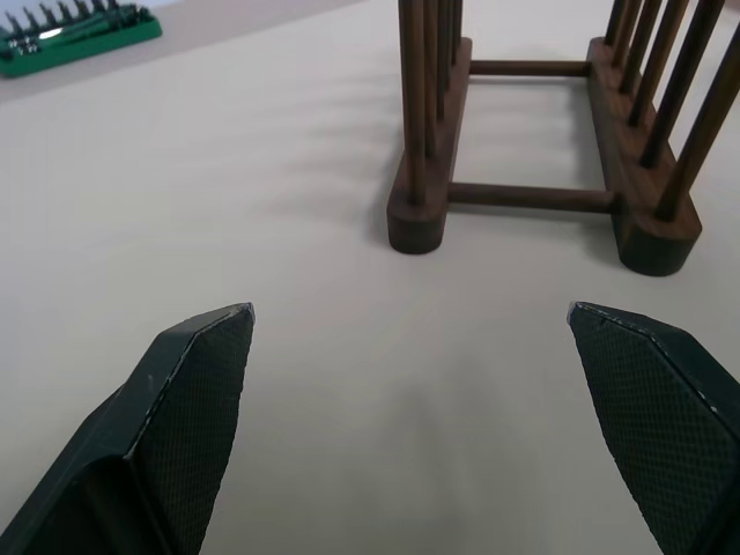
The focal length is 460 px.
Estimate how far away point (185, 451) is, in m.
0.067
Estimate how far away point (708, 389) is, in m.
0.063
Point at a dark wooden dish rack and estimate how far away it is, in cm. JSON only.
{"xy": [645, 199], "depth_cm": 17.2}
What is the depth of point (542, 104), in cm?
27.0
